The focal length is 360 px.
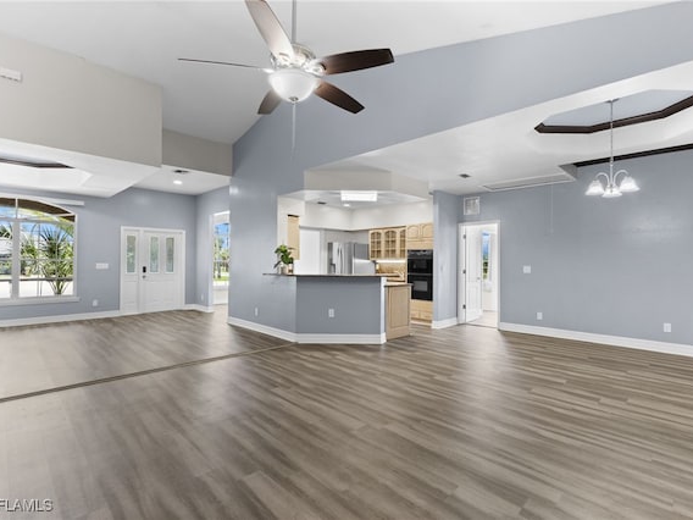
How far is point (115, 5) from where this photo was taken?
151 inches

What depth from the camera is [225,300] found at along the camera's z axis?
35.1 ft

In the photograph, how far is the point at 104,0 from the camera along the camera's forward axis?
12.4 ft

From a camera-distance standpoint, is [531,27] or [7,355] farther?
[7,355]

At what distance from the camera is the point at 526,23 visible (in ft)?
10.2

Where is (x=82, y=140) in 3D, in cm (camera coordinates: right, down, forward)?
(-336, -152, 470)

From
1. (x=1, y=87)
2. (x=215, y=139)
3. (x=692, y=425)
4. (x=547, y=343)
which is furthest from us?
(x=215, y=139)

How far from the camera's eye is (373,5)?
3404mm

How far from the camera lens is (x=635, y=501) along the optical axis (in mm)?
1862

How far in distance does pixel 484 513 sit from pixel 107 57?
6162 mm

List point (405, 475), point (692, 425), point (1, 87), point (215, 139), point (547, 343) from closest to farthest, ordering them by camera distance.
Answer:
point (405, 475) < point (692, 425) < point (1, 87) < point (547, 343) < point (215, 139)

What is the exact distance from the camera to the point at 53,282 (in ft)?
25.3

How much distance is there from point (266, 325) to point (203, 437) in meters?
3.81

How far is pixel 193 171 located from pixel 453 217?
17.2 ft

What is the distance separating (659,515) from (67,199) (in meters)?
9.88

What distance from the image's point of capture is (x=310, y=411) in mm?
3030

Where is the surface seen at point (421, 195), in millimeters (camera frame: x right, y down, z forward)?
(1277, -1083, 6017)

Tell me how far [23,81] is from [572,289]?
26.6ft

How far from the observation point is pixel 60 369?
4.31 metres

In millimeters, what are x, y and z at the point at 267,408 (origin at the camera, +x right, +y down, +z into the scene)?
(-672, 1277, 3116)

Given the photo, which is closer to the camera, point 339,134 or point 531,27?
point 531,27

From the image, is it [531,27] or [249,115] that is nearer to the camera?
[531,27]

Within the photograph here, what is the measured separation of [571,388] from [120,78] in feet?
22.2
